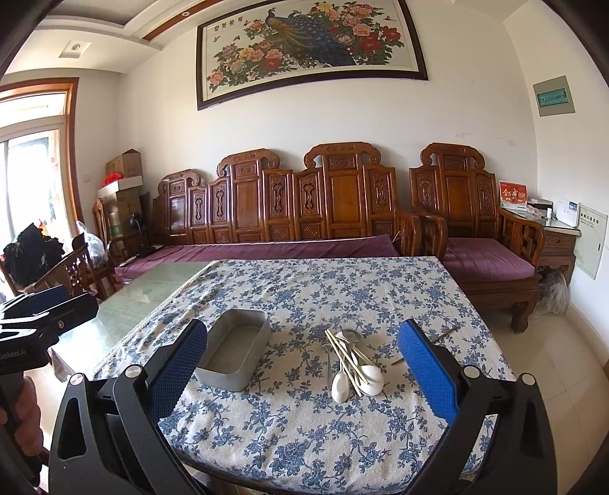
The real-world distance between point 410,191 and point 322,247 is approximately 0.727 m.
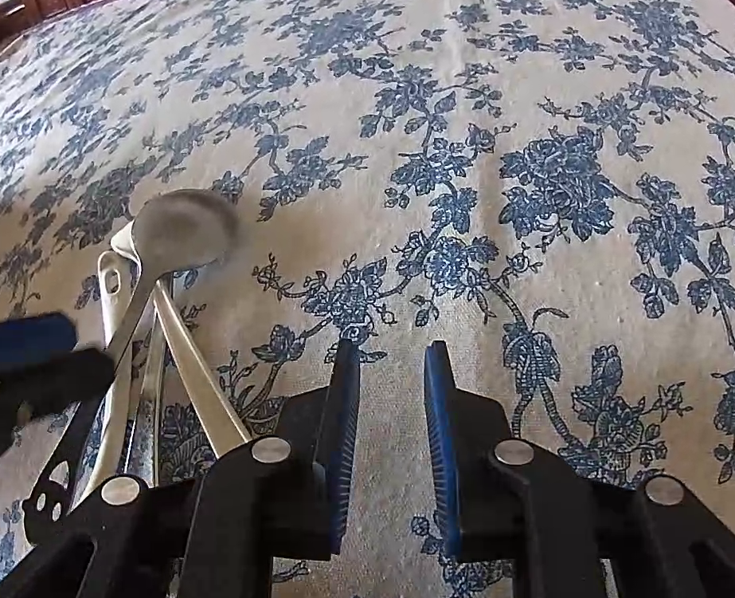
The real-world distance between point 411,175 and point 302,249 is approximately 0.056 m.
